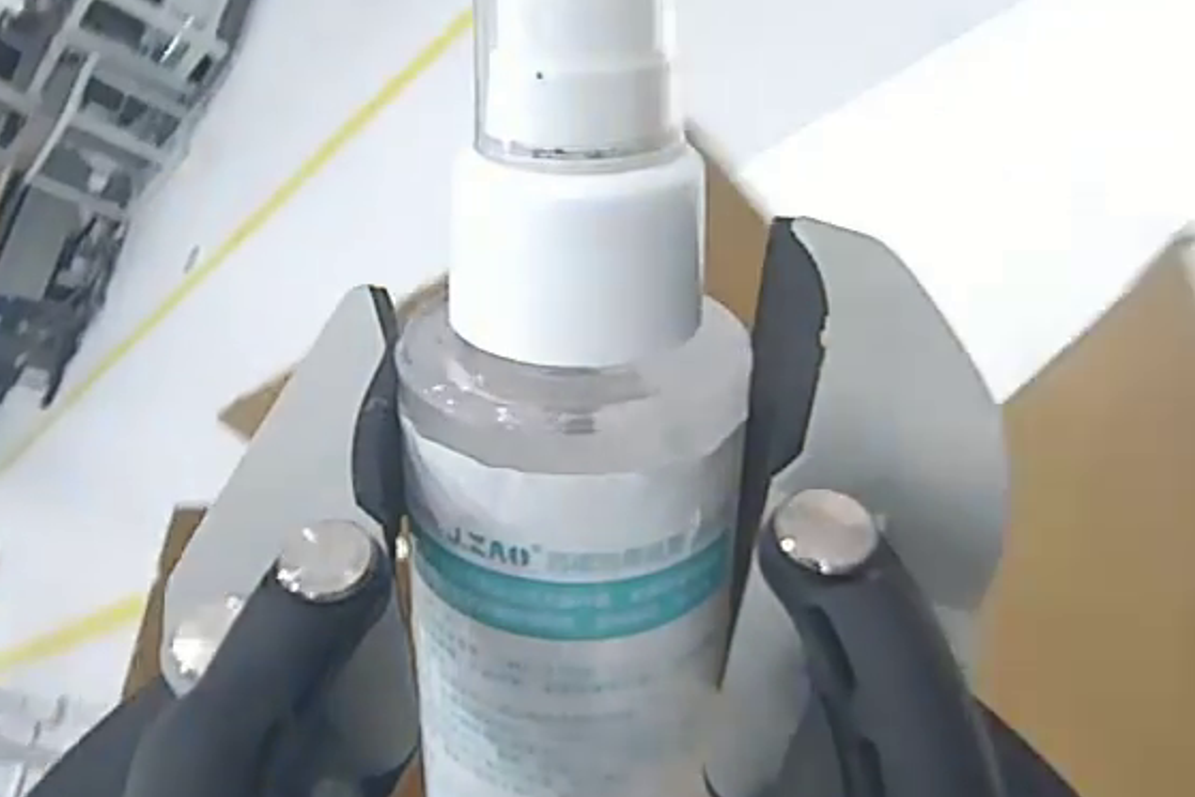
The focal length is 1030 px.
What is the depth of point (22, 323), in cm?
554.9
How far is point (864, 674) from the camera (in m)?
0.076
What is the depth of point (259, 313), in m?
3.443
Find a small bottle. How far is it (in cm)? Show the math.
Pixel: (573, 396)
Opposite edges: (402, 417), (745, 417)
Apparent size = 745 - 402 = 343 px
True size ~ 3.5 cm
Distance from the camera = focal length * true size / apparent size = 1030 * 3.5 / 343 = 10.5 cm
